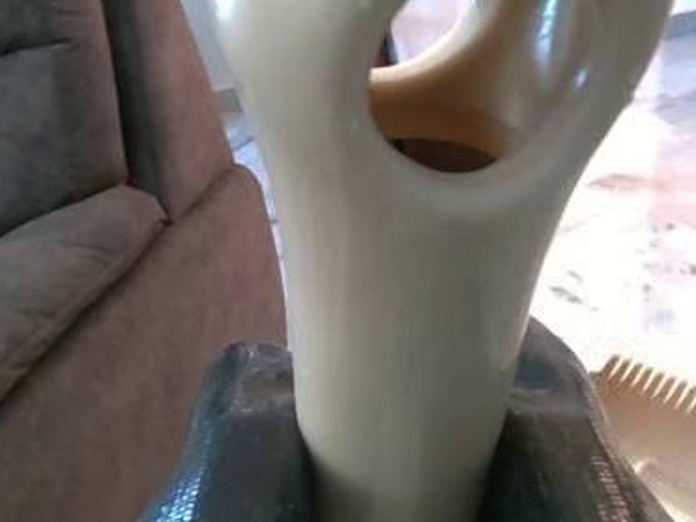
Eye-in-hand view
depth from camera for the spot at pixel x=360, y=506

approximately 2.9 inches

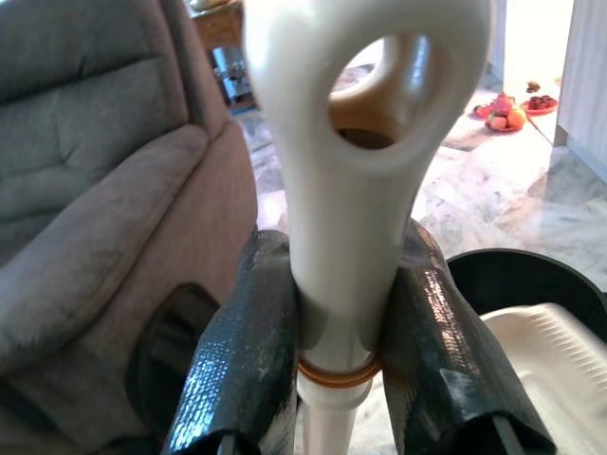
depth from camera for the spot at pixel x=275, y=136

approximately 2.5 inches

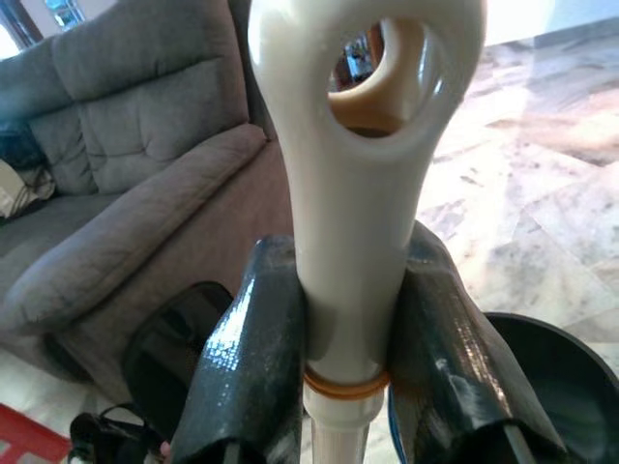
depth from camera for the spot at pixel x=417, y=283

approximately 2.8 inches

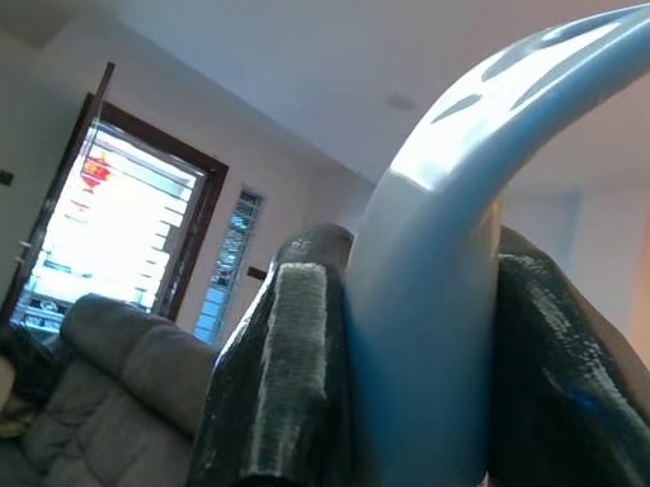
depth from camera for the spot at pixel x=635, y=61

approximately 2.4 inches

